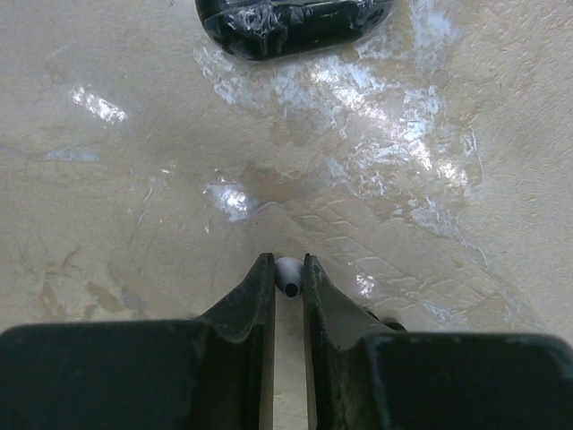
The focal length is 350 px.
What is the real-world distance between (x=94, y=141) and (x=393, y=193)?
0.411 feet

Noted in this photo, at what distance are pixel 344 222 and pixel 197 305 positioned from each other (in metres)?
0.077

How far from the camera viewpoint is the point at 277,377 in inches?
6.79

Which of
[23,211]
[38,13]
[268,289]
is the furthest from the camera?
[23,211]

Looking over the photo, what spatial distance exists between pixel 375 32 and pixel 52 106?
0.130 meters

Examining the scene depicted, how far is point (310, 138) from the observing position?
5.58 inches

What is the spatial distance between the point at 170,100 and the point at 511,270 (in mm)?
163

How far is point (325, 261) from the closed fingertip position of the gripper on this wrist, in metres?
0.017

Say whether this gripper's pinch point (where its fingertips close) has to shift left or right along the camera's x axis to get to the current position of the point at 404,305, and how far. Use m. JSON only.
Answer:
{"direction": "right", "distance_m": 0.052}

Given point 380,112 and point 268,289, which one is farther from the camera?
point 380,112

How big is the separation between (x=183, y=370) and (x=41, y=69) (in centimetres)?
15.2

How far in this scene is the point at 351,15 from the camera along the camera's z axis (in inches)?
4.34

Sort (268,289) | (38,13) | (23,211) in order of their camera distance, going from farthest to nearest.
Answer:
(23,211), (38,13), (268,289)

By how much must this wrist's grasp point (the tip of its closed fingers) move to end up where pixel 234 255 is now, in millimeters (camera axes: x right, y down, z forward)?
(-25, -2, 6)

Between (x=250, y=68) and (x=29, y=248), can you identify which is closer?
(x=250, y=68)

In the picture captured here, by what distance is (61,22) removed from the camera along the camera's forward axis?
13.1 cm

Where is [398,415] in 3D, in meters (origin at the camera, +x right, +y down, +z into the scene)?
(0.009, 0.017, 0.030)

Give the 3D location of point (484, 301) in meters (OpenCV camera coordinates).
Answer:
(0.088, 0.037, 0.160)

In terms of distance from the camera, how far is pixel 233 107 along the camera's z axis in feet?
0.456

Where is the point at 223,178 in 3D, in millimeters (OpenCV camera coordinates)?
(-29, -17, 146)

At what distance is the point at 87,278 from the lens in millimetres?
159

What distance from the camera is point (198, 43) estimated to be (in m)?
0.133

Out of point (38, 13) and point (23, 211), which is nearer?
point (38, 13)

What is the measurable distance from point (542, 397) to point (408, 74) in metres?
0.129

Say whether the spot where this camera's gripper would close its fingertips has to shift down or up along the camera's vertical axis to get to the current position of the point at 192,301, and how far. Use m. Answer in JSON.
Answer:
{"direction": "down", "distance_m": 0.019}

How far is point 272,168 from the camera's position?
14.5cm

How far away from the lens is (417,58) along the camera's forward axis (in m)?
0.133
